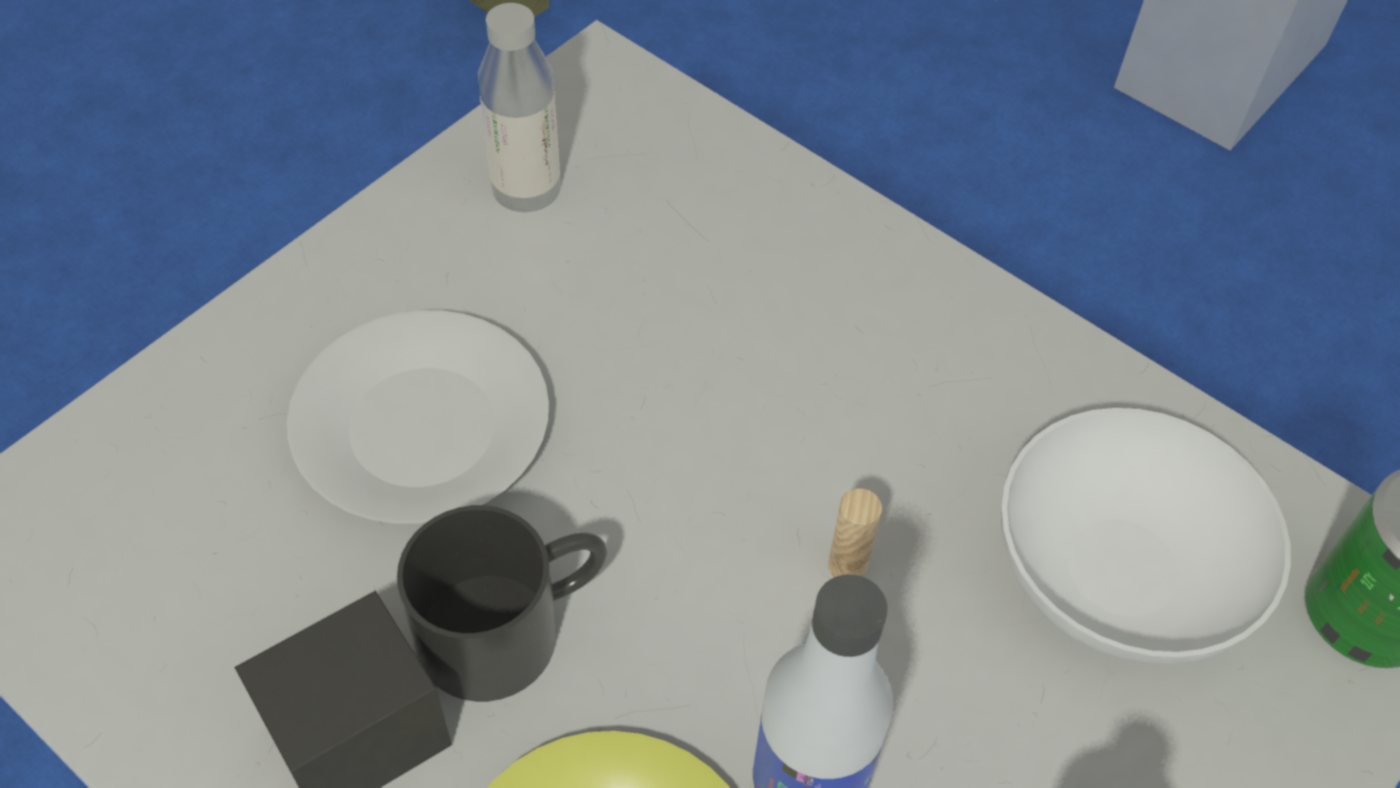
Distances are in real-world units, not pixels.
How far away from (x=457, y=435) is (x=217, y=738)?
0.23 metres

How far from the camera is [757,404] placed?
0.95 metres

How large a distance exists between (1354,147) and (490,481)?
1767 mm

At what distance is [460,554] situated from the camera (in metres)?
0.84

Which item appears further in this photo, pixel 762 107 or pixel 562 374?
pixel 762 107

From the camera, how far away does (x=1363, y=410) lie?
1.93m

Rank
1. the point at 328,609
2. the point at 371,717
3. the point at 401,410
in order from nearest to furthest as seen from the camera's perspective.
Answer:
the point at 371,717 → the point at 328,609 → the point at 401,410

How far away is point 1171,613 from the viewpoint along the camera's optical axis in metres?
0.87

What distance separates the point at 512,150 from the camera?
3.254 feet

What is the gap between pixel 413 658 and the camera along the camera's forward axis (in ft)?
2.49

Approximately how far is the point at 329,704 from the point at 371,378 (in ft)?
0.87

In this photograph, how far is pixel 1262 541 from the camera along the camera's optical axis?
86.3cm

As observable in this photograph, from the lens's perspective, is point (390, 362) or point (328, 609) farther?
point (390, 362)

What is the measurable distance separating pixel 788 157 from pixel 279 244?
1156 mm

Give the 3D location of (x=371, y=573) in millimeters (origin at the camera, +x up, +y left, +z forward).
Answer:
(-106, 194, 873)

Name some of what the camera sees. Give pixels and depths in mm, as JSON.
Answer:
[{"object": "plate", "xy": [417, 416], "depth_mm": 934}]

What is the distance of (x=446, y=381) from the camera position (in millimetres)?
950

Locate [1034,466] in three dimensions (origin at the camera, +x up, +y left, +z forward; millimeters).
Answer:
(-44, -202, 890)
